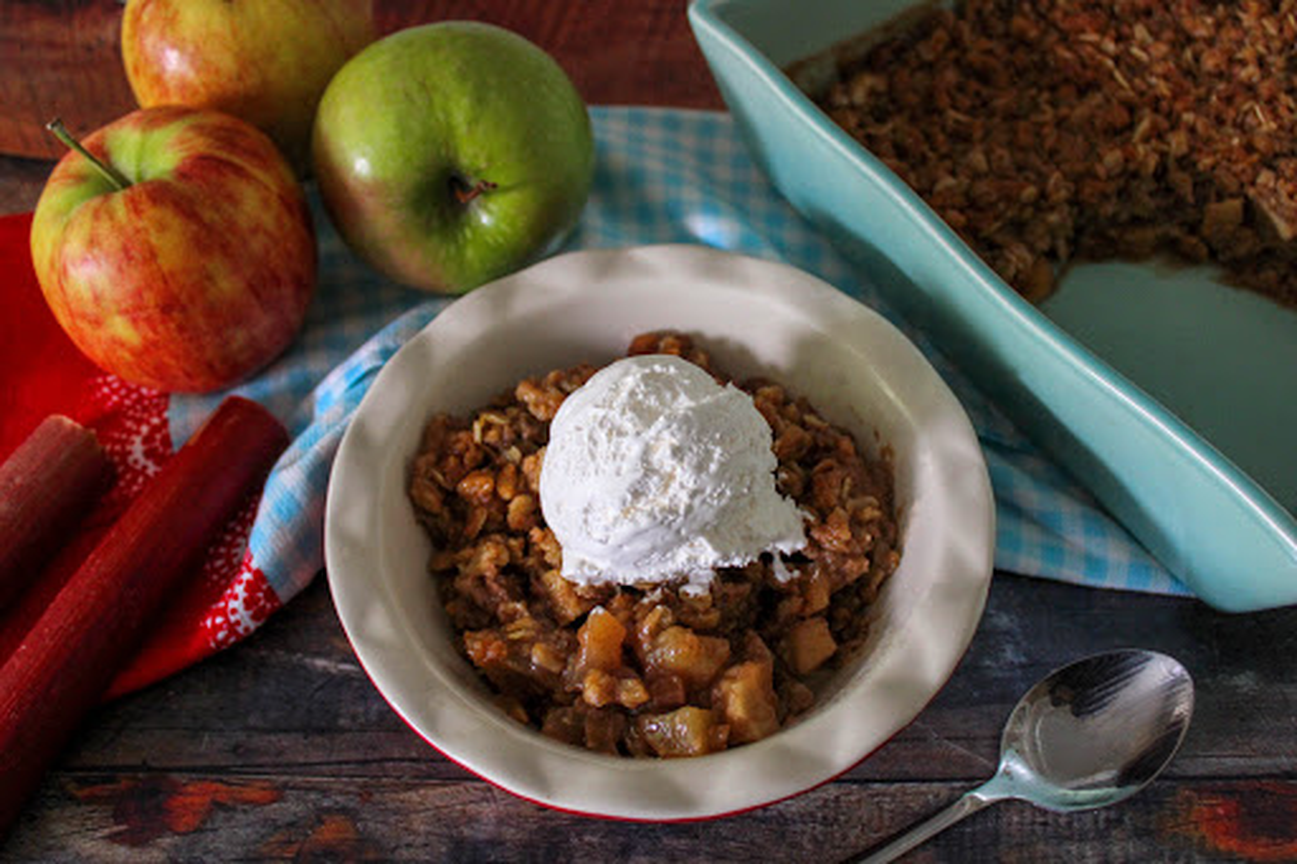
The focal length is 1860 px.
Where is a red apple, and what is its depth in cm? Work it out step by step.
Position in the image: (176, 249)
Edge pixels: (69, 140), (272, 358)
Apparent size = sqrt((272 - 69)**2 + (358 - 140)**2) = 298 px
Real size ~ 7.8 cm
Distance = focal length * real size / apparent size = 1860 * 7.8 / 298 = 48.7 cm
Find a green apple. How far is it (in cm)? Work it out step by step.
Position in the image: (452, 153)
Edge pixels: (312, 155), (594, 150)
Apparent size = sqrt((594 - 312)**2 + (155 - 150)**2) = 282 px
Real size ~ 7.5 cm
Distance = focal length * real size / apparent size = 1860 * 7.5 / 282 = 49.5 cm
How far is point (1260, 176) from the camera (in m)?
0.537
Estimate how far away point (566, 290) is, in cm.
47.8
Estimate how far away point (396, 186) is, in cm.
49.5
